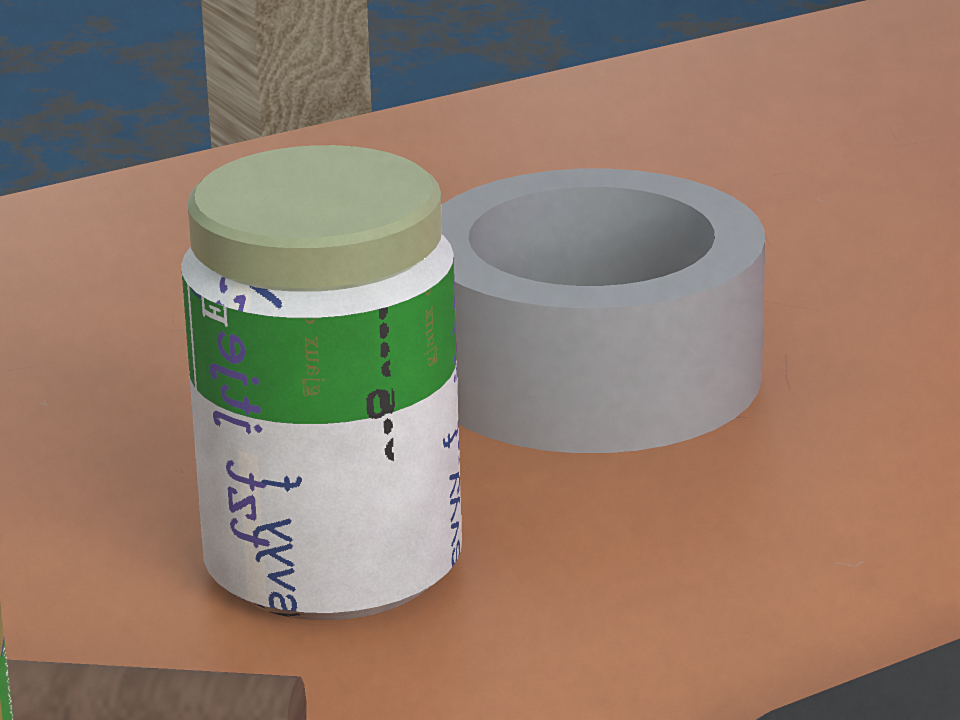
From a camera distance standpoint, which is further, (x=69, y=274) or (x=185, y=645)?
(x=69, y=274)

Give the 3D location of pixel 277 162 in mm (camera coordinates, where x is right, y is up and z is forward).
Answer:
(-54, 53, 761)

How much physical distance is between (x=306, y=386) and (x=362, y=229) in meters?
0.044

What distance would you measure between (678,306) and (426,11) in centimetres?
236.5

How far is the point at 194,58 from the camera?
3046mm

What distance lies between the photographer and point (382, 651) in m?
0.752

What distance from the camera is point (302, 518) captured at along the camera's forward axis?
74.6 centimetres

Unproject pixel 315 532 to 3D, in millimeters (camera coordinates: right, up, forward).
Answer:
(-43, -45, 748)

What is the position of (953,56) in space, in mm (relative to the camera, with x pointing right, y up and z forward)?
(191, 123, 1146)

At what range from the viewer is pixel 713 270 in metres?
0.849

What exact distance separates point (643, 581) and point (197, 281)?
0.150 meters

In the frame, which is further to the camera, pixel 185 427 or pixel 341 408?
pixel 185 427

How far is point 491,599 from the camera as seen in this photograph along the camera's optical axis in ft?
2.540

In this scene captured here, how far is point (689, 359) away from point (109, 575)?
0.184m

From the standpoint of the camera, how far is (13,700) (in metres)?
0.694

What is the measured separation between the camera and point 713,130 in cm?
108.0

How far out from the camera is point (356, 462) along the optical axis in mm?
740

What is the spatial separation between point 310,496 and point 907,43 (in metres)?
0.500

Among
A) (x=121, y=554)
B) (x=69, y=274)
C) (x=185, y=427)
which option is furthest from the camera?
(x=69, y=274)

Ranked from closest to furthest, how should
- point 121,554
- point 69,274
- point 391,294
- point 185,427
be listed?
point 391,294
point 121,554
point 185,427
point 69,274

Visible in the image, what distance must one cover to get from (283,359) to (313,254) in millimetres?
30

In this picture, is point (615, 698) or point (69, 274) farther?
point (69, 274)

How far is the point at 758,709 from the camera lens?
0.723m
